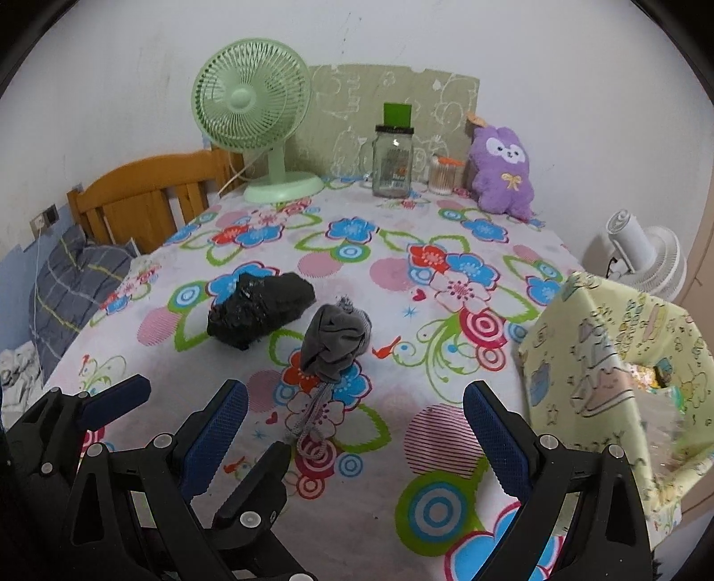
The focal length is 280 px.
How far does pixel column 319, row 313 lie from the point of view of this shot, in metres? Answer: It's roughly 0.179 metres from the lens.
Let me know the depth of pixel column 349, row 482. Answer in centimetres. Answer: It's 14.1 centimetres away.
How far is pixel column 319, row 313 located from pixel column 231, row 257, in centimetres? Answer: Estimated: 21.7 centimetres.
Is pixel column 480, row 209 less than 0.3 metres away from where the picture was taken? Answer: Nope.
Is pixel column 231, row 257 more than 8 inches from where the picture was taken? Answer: Yep.
